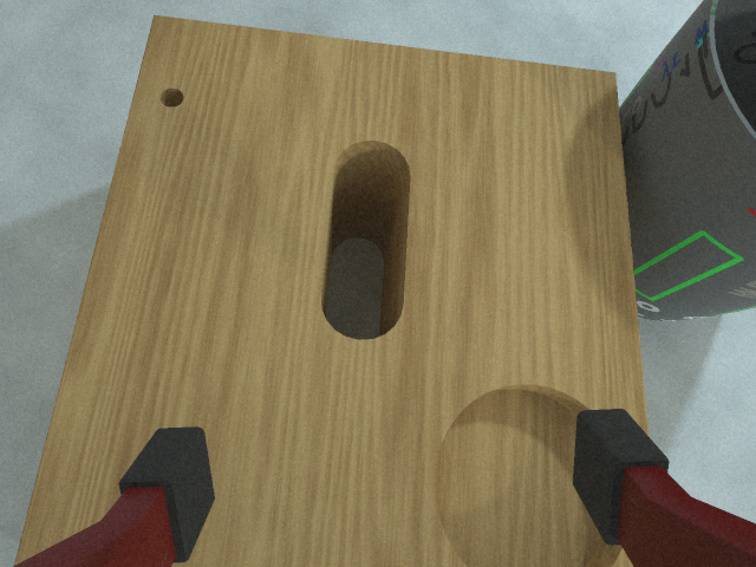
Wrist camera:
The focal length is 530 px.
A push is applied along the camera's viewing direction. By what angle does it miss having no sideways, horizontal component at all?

19 deg

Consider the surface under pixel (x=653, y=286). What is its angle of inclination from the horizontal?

85 deg

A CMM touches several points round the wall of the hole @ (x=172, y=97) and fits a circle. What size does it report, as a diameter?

6 millimeters

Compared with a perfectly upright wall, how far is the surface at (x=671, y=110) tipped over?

1 deg

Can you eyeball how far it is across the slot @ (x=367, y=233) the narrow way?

21 millimeters

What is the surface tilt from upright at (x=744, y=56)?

3 deg

